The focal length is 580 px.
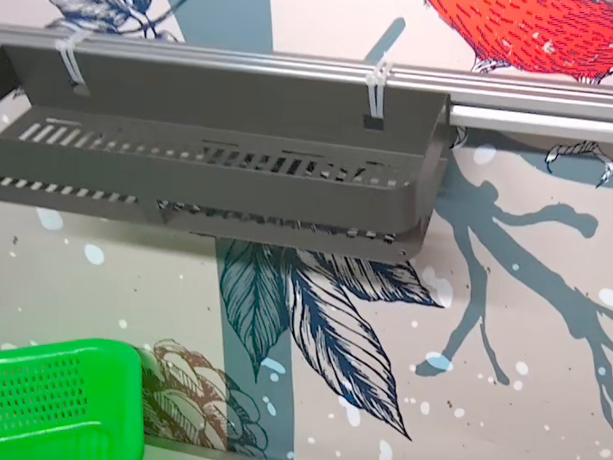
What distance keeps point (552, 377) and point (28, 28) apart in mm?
594

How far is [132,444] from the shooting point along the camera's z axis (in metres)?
0.582

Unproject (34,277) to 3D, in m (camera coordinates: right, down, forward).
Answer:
(-0.311, 0.058, 0.763)

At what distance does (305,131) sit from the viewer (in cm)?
51.7

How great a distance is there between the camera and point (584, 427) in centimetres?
54.8

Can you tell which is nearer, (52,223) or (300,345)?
(300,345)

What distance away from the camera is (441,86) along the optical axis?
454mm

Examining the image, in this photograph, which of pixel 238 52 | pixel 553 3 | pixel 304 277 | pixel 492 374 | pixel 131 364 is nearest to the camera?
pixel 553 3

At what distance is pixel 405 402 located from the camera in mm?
625

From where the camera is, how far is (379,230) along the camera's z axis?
39.0cm

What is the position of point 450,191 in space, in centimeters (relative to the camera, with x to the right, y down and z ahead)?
(13.7, -3.3, 53.4)

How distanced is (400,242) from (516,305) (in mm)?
202

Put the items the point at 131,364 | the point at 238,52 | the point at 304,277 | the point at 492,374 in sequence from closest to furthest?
1. the point at 238,52
2. the point at 492,374
3. the point at 304,277
4. the point at 131,364

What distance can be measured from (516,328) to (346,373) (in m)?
0.198

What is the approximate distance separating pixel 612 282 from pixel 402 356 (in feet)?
0.748

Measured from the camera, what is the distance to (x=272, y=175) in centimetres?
39.9

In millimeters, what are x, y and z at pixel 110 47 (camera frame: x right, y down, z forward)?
(-158, -141, 555)

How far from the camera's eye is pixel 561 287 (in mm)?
515

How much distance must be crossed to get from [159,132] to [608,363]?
0.468 metres

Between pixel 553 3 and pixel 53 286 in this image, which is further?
pixel 53 286

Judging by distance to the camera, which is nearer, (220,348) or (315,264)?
(315,264)

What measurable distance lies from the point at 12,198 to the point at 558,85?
43.7 centimetres

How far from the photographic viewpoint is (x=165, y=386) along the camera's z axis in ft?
2.439
